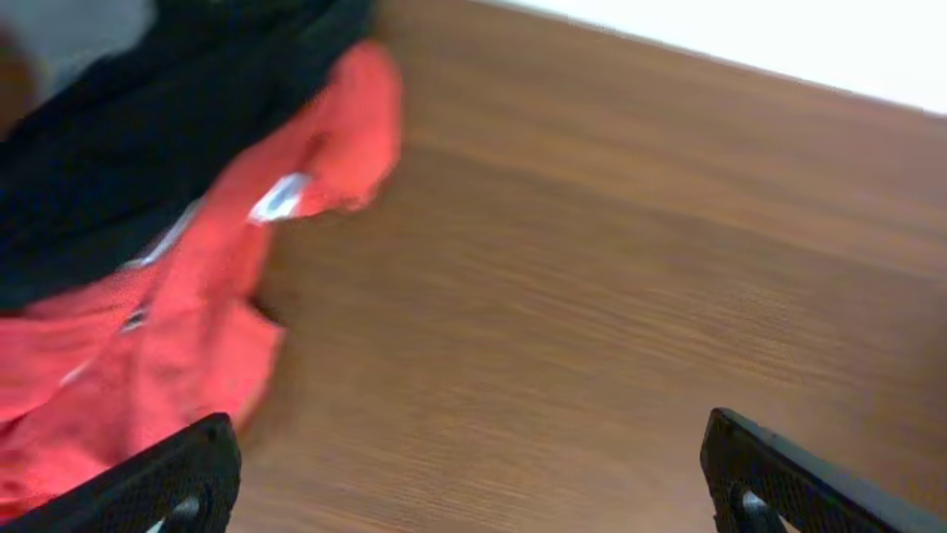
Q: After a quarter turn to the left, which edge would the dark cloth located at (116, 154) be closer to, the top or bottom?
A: bottom
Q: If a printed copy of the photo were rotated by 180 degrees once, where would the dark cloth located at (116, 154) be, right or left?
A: right
